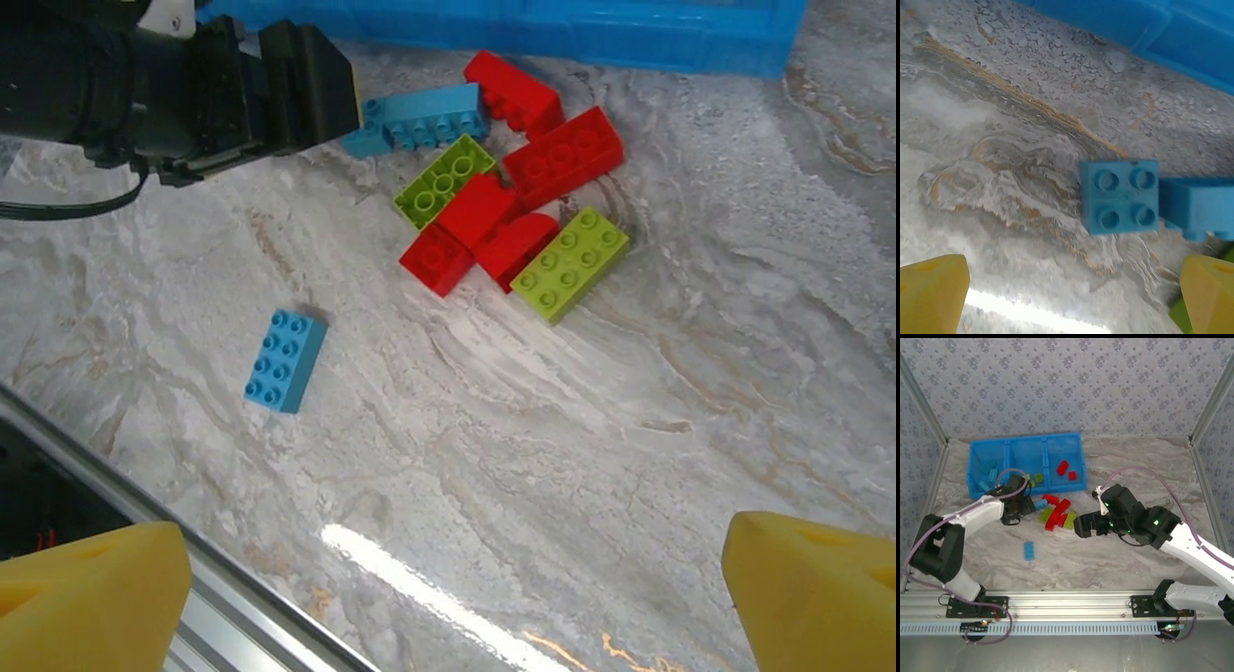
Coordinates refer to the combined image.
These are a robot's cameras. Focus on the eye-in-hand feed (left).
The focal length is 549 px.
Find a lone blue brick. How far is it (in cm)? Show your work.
Location: (286, 360)
Edge pixels: (268, 407), (302, 314)
Size in pixels = sqrt((302 - 268)^2 + (407 - 314)^2) = 99 px
Actual size: about 6.3 cm
Distance = focal length * actual size / size in pixels = 549 * 6.3 / 99 = 34.9 cm
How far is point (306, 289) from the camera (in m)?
0.385
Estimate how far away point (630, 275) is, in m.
0.313
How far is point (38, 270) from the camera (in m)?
0.486
